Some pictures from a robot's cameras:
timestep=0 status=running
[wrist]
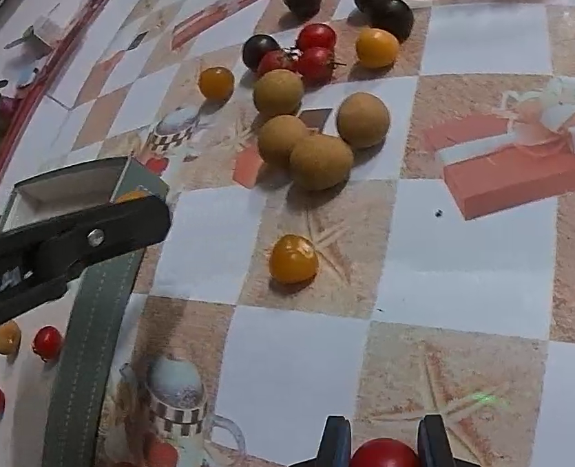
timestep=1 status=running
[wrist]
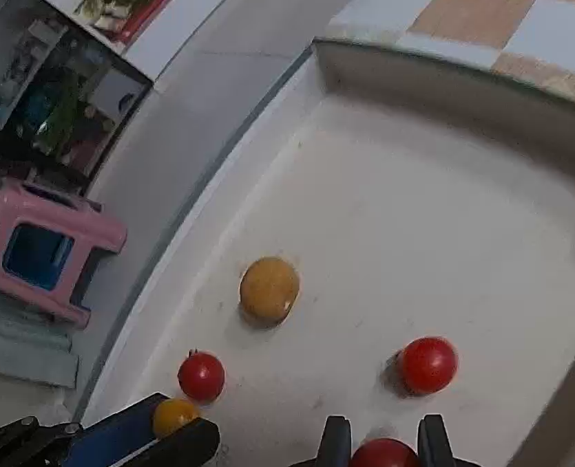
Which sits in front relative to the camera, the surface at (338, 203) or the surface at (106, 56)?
the surface at (338, 203)
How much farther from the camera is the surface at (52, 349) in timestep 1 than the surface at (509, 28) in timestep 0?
108.0 cm
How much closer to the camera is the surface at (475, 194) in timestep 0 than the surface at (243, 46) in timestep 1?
129.7 cm
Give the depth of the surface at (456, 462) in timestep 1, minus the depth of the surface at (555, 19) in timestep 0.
-9.4 cm
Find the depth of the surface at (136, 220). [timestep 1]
135.8 cm
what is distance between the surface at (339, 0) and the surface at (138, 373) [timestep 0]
26.6 cm
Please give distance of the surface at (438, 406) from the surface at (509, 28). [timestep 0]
19.4 cm
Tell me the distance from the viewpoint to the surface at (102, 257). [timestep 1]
139.5 cm
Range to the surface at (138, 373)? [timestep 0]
21.2 cm
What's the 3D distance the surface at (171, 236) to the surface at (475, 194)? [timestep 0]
16.3 cm
